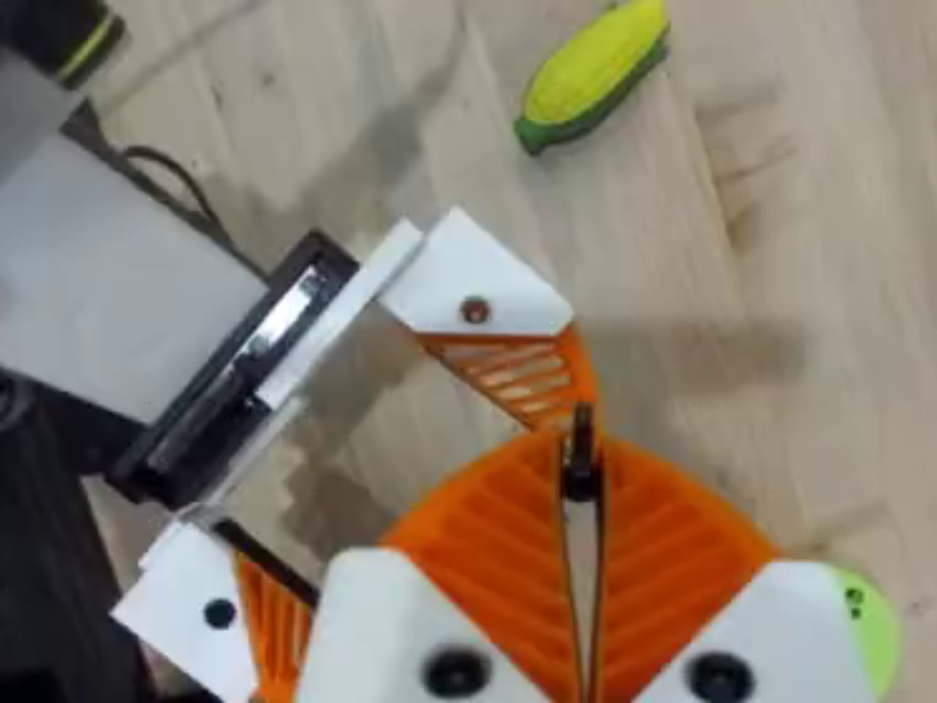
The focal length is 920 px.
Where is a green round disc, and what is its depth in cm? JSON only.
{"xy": [877, 628], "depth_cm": 47.0}
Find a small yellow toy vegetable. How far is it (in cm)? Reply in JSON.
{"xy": [614, 51], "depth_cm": 43.0}
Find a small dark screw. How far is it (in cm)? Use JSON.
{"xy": [719, 674], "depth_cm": 14.3}
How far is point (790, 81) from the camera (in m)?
0.457
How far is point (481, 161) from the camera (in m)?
0.462
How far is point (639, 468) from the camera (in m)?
0.183
